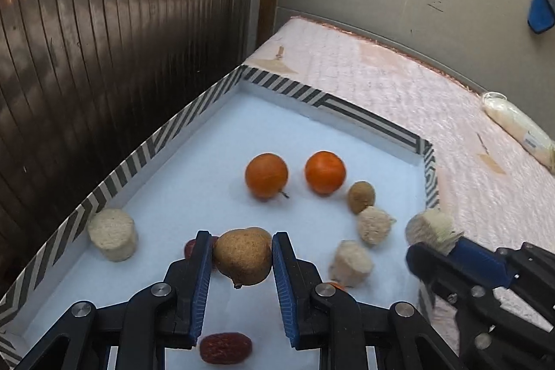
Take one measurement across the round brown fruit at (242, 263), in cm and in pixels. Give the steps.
Physical size: about 2.6 cm
Opposite edges: (242, 228), (242, 285)
Apparent size = 285 - 228 = 57 px
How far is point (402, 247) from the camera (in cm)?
18.1
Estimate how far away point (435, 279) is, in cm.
9.1
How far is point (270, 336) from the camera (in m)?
0.137
